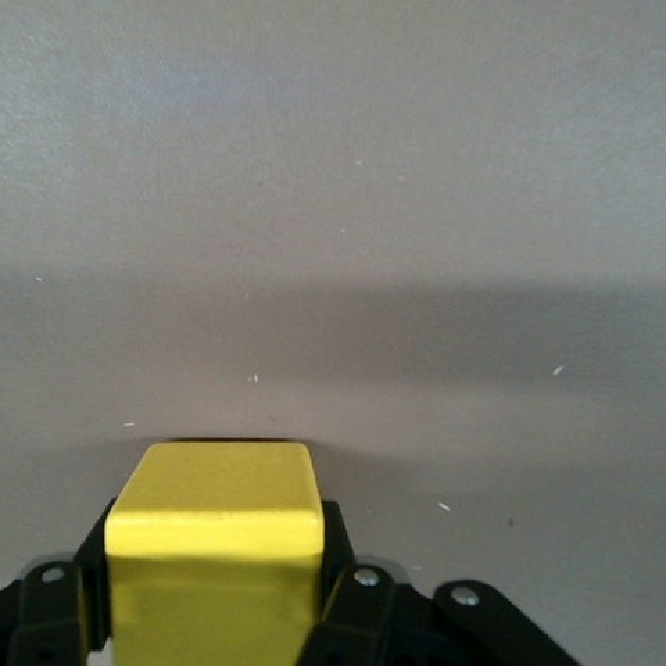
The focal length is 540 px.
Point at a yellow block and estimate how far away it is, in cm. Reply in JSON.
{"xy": [214, 526], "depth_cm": 12.3}
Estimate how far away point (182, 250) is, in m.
0.160
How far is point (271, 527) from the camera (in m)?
0.123
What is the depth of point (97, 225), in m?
0.160
